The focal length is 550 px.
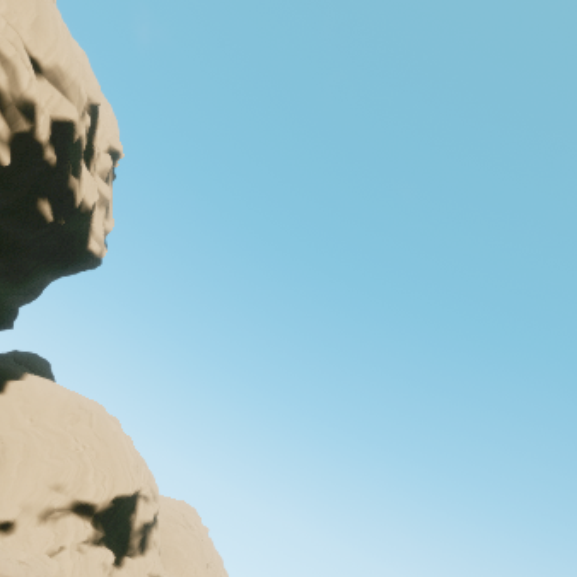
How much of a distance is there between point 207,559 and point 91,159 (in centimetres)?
4226

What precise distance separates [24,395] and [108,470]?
7.28 metres

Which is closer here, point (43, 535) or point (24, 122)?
point (43, 535)

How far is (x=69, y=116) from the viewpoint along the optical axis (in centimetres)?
3447

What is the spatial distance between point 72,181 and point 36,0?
37.6ft

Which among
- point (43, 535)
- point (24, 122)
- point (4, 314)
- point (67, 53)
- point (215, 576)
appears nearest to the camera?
point (43, 535)

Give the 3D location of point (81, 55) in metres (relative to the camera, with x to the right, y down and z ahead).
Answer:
(-16.96, -18.73, 43.46)

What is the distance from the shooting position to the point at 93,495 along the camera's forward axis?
29.6 meters

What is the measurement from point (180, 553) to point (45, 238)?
35.7 metres

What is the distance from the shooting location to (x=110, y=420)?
3653 cm

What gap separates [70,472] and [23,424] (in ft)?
15.0

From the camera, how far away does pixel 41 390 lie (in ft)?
113

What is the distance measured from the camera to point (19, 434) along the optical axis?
29091 millimetres

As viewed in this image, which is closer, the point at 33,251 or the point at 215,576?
the point at 33,251

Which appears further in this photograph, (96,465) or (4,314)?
(4,314)

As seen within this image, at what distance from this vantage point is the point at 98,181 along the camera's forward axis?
46053 millimetres

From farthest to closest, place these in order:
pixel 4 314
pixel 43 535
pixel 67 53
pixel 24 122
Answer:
pixel 4 314
pixel 67 53
pixel 24 122
pixel 43 535

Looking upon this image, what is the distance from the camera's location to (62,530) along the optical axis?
27.9 meters

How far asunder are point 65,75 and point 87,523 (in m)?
27.4

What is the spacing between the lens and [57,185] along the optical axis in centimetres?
3585

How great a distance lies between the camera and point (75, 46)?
43.4 metres

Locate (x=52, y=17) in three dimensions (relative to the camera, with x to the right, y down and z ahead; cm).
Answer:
(-1594, -1797, 3584)

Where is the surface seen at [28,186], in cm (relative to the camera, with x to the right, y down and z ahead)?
(-1590, -610, 3218)
